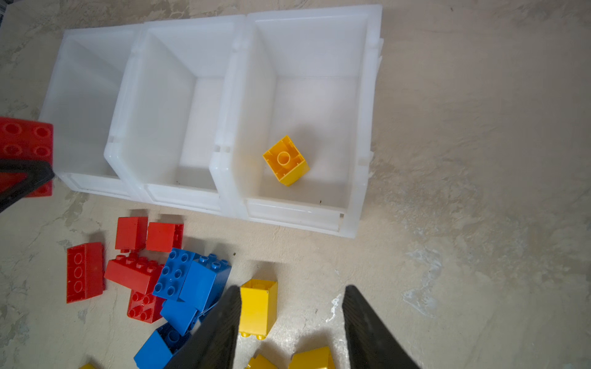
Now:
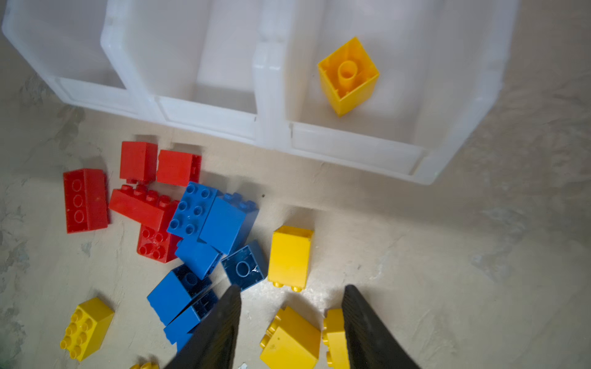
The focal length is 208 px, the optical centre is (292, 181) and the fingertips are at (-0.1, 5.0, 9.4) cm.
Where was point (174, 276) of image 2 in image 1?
[158, 335]
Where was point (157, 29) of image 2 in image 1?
[146, 137]
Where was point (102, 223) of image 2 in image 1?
[98, 290]
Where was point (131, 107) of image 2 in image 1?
[125, 192]
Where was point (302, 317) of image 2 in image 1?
[272, 363]
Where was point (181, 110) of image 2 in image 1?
[164, 193]
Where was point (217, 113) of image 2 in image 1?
[191, 194]
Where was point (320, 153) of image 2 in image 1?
[270, 219]
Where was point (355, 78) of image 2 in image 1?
[289, 163]
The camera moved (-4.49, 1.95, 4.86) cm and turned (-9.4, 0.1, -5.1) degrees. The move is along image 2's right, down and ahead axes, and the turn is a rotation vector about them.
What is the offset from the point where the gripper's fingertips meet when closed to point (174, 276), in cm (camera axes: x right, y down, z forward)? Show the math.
In image 1: (158, 335)
Lens distortion: small
With the camera's turn undone = (158, 335) rotated by (9.4, -0.1, 5.1) degrees = (159, 277)
Shift in x = 159 - 174 = -15 px
Pixels from centre = 159 - 292 = -133 px
Depth = (focal length × move right - pixels from centre × move ahead) / shift = (208 × (-4.49) - (-133) × 4.86) / (-15) = (-933.92 - (-646.38)) / (-15) = -287.54 / (-15) = 19.2 cm
Right of the camera ≈ -10.9 cm
Down from the camera ≈ 8.2 cm
From the fingertips = (right, down, depth) - fingertips = (-10.9, 8.2, 19.2) - (-0.1, 5.0, 9.4) = (-10.8, 3.2, 9.8) cm
Between the fingers? no
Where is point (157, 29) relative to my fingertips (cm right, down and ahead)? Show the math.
In image 1: (146, 137)
Lens distortion: small, but non-square pixels can throw off triangulation
Estimated depth ≈ 16.9 cm
Right of the camera ≈ -11.0 cm
Down from the camera ≈ -11.6 cm
From the fingertips = (right, down, depth) - fingertips = (-11.0, -11.6, 16.9) - (-0.1, 5.0, 9.4) = (-10.9, -16.6, 7.5) cm
Between the fingers? no
